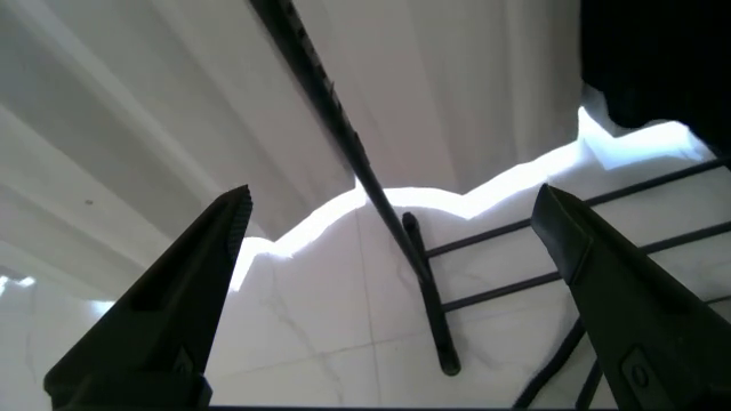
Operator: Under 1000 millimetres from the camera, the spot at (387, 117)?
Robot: yes
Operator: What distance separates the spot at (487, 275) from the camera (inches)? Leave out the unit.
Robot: 32.7
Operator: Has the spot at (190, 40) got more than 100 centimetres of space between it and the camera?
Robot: no
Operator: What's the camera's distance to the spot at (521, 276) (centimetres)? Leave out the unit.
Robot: 80.6
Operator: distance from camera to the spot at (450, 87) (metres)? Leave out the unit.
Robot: 0.774
